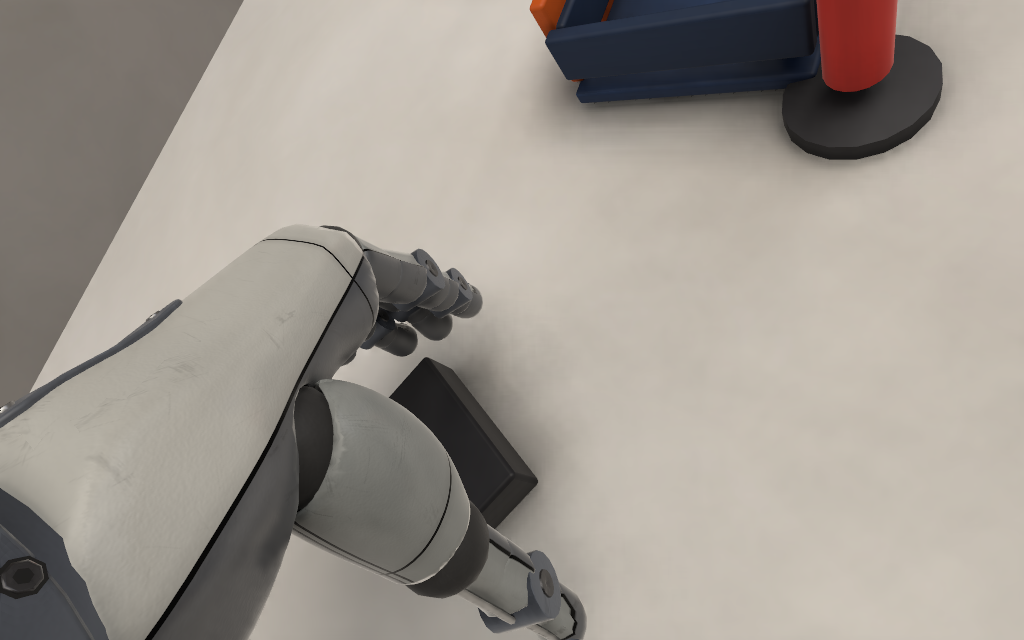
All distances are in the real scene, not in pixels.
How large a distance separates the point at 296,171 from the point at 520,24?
0.199m

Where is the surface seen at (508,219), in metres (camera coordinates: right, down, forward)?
(-0.002, -0.053, 0.287)

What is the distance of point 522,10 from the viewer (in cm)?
34.7

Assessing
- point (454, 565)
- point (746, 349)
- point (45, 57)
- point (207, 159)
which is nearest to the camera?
point (454, 565)

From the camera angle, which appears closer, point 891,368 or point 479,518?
point 479,518

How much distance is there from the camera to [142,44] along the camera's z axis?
1456mm

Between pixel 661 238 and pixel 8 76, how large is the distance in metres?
1.681

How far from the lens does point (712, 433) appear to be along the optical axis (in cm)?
19.8

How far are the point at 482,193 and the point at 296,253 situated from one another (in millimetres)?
198

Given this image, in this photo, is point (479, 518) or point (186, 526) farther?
point (479, 518)

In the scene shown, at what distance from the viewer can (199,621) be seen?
2.61 inches

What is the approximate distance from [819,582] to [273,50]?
587 millimetres

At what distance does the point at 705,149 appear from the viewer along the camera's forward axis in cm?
24.2

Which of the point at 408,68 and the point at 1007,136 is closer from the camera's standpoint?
the point at 1007,136

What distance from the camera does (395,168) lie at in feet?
1.163

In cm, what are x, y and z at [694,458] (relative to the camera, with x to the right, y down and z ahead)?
(6.6, 5.0, 19.8)

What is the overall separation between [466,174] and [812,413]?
0.713 ft

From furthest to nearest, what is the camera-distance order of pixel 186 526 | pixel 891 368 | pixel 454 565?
pixel 891 368, pixel 454 565, pixel 186 526

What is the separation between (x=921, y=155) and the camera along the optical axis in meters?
0.196

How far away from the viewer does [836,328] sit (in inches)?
7.46

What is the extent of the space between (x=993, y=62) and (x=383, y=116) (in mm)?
327

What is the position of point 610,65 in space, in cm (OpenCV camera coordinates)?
(4.5, -11.6, 25.0)

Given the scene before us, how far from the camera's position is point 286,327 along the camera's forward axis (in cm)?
9.8
